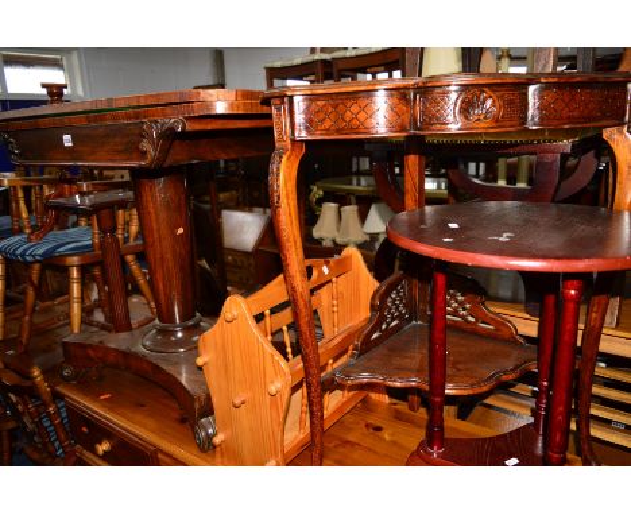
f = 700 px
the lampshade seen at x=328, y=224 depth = 254cm
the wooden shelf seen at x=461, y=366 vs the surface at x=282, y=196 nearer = the surface at x=282, y=196
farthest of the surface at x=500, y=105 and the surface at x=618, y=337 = the surface at x=618, y=337
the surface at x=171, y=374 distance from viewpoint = 132cm
